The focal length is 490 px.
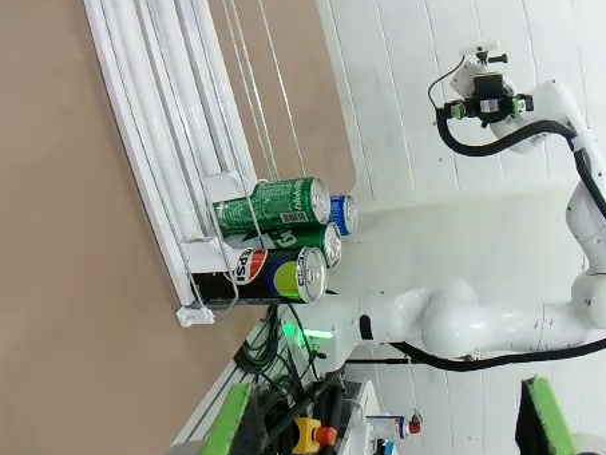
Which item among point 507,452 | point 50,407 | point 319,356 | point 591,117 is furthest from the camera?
point 507,452

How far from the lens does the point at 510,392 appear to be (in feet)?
6.813

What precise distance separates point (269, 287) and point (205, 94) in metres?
0.251

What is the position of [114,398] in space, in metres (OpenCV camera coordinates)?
(-0.170, 0.152, 0.395)

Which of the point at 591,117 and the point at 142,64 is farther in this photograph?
the point at 591,117

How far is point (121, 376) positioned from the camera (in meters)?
0.407

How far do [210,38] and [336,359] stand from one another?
2.457ft

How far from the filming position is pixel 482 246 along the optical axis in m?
1.933

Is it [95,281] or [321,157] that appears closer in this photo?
[95,281]

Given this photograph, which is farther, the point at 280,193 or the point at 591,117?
the point at 591,117

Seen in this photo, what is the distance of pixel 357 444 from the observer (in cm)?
114.6

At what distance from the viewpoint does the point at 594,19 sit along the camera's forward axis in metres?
1.442

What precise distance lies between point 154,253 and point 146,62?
194 mm

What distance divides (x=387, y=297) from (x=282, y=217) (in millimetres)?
576

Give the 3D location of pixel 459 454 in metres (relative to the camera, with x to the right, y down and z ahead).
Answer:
(0.835, 1.218, 2.320)

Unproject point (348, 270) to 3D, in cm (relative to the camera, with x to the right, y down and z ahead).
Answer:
(20.8, 19.9, 221.6)

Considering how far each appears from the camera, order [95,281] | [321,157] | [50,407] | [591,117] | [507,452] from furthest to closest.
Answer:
[507,452]
[591,117]
[321,157]
[95,281]
[50,407]

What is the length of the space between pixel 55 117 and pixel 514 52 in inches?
66.34

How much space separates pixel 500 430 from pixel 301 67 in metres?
2.112

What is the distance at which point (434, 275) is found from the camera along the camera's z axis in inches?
81.36

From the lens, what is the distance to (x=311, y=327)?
1027mm

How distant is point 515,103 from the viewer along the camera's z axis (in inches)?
27.53

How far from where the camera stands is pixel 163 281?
0.477 meters
